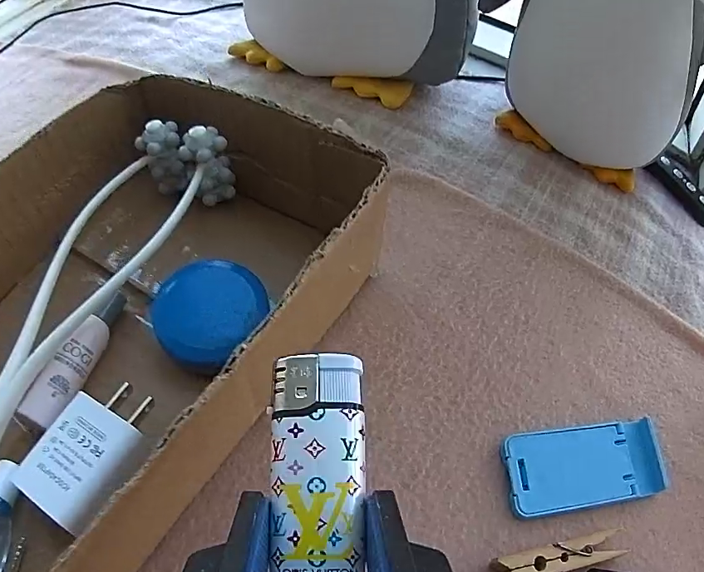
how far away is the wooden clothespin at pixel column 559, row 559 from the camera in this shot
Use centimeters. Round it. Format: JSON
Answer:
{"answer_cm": 16}
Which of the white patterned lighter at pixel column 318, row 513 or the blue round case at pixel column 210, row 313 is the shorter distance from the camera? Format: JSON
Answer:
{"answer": "white patterned lighter"}
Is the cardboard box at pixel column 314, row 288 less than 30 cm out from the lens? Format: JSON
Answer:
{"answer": true}
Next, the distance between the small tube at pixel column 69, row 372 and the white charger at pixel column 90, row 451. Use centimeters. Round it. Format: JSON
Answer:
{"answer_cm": 4}
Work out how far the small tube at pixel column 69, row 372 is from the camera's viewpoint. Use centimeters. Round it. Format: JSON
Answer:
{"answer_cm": 19}
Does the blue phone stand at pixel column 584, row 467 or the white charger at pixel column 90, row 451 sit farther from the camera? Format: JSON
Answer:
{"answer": "blue phone stand"}
